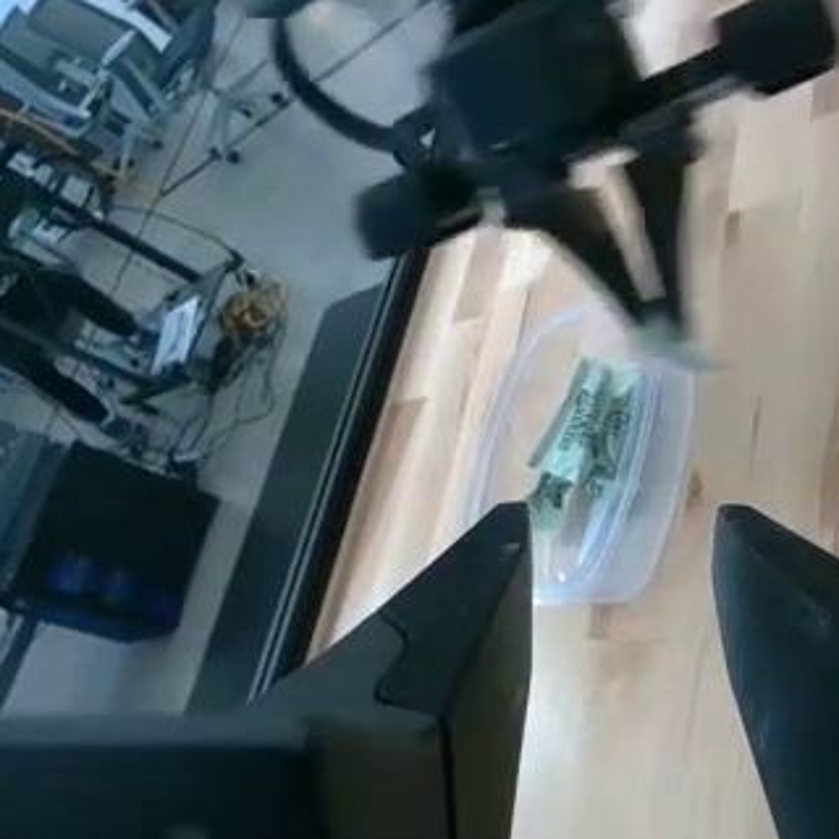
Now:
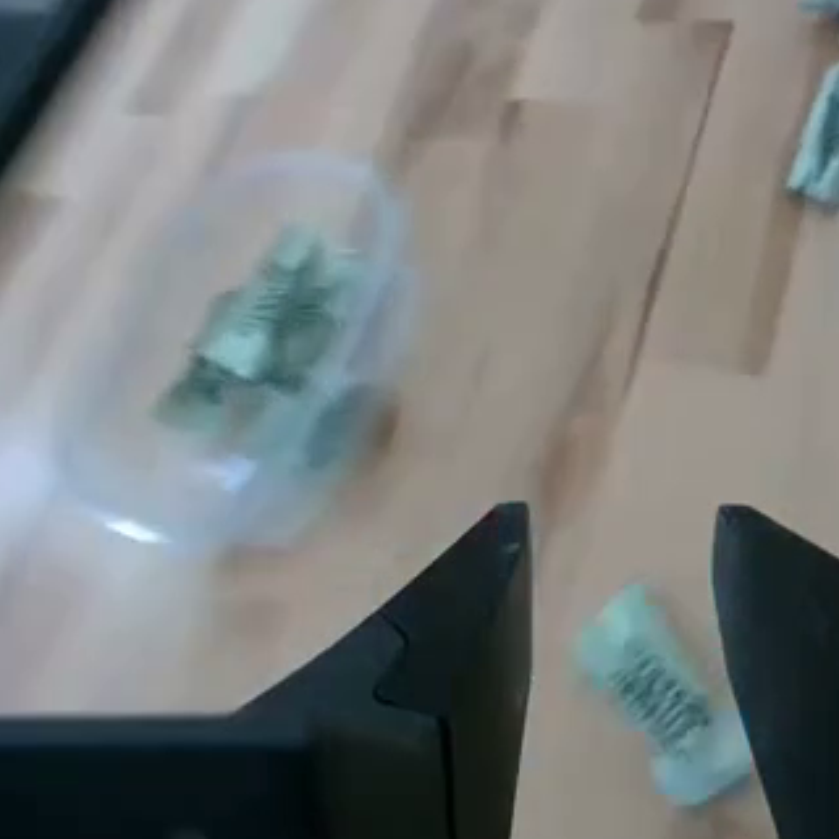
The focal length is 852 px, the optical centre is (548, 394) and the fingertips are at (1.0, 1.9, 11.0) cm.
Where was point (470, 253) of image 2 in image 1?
[725, 338]
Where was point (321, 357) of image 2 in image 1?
[629, 449]
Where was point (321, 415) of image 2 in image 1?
[636, 492]
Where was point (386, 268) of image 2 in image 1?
[659, 370]
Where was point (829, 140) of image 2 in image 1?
out of view
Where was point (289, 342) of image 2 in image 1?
[608, 443]
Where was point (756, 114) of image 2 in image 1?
out of view
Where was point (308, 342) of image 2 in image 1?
[620, 439]
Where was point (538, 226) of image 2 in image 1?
[774, 300]
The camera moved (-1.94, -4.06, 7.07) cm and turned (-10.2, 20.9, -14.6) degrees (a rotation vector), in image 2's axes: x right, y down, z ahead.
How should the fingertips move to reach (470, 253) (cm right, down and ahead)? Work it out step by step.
Same point in image 1: (725, 338)
Lens distortion: small
Corrected for the turn = (725, 338) rotated by (10.2, -20.9, 14.6) degrees = (442, 191)
Shift in y = 191 − 253 = -62 px
Pixels from centre = 191 − 394 = -203 px
Depth = (focal length × move down − pixels from centre × move ahead) / shift = (852 × (-4.06) − (-203) × 7.07) / (-62) = (-3459.12 − (-1435.21)) / (-62) = -2023.91 / (-62) = 32.6 cm
Right of the camera = (x − centre x) × depth / focal length = (470 − 548) × 32.6 / 852 = -3.0 cm
Down from the camera = (y − centre y) × depth / focal length = (253 − 394) × 32.6 / 852 = -5.4 cm
From the fingertips = (right, down, depth) − fingertips = (-3.0, -5.4, 32.6) − (1.0, 1.9, 11.0) = (-4.0, -7.3, 21.6) cm
Between the fingers? no
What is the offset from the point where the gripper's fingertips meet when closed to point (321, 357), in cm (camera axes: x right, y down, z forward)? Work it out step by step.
Same point in image 1: (629, 449)
Lens distortion: small
Corrected for the turn = (629, 449) rotated by (10.2, -20.9, 14.6) degrees = (317, 274)
Shift in y = 274 − 357 = -83 px
Pixels from centre = 274 − 394 = -120 px
Depth = (focal length × move down − pixels from centre × move ahead) / shift = (852 × (-4.06) − (-120) × 7.07) / (-83) = (-3459.12 − (-848.4)) / (-83) = -2610.72 / (-83) = 31.5 cm
Right of the camera = (x − centre x) × depth / focal length = (321 − 548) × 31.5 / 852 = -8.4 cm
Down from the camera = (y − centre y) × depth / focal length = (357 − 394) × 31.5 / 852 = -1.4 cm
From the fingertips = (right, down, depth) − fingertips = (-8.4, -1.4, 31.5) − (1.0, 1.9, 11.0) = (-9.4, -3.3, 20.5) cm
Between the fingers? no
